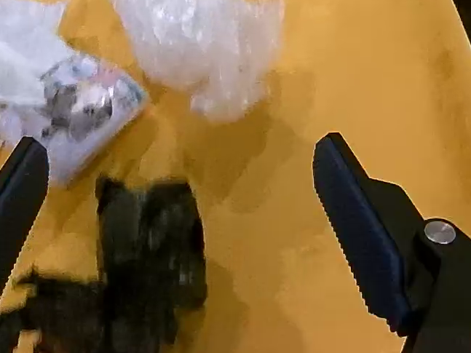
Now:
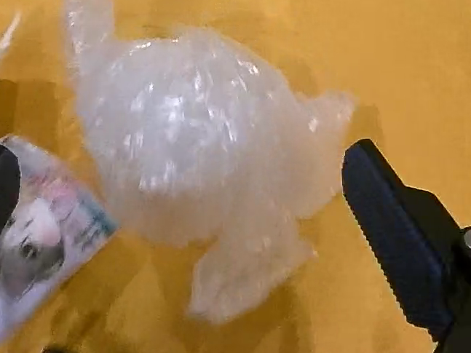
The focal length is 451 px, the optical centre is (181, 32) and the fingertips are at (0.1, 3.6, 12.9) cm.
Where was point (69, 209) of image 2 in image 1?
[114, 85]
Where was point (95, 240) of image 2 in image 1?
[131, 104]
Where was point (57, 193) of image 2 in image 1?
[106, 79]
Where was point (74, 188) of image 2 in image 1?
[117, 74]
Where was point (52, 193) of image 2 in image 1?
[102, 80]
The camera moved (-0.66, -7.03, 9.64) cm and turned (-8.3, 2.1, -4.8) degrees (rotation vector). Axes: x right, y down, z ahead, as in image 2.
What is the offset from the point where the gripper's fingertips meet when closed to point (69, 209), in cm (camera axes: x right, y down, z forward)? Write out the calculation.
Match in image 1: (114, 85)
Lens distortion: too large to triangulate
Estimated depth ≈ 14.2 cm
Right of the camera ≈ -3.8 cm
Down from the camera ≈ 6.0 cm
Offset = (right, down, depth) - fingertips = (-3.8, 6.0, 14.2) - (0.1, 3.6, 12.9) = (-3.9, 2.4, 1.3) cm
If I closed now, would that point be between the fingertips? no
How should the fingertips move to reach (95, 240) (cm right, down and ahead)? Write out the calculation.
Match in image 1: (131, 104)
Lens distortion: too large to triangulate
Estimated depth ≈ 14.0 cm
Right of the camera ≈ -3.0 cm
Down from the camera ≈ 7.1 cm
Offset = (right, down, depth) - fingertips = (-3.0, 7.1, 14.0) - (0.1, 3.6, 12.9) = (-3.1, 3.5, 1.1) cm
If I closed now, would that point be between the fingertips? no
